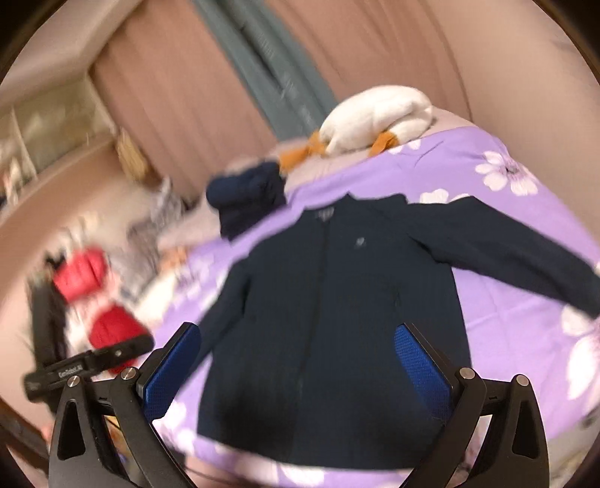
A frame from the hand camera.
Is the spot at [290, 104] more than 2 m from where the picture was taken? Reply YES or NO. NO
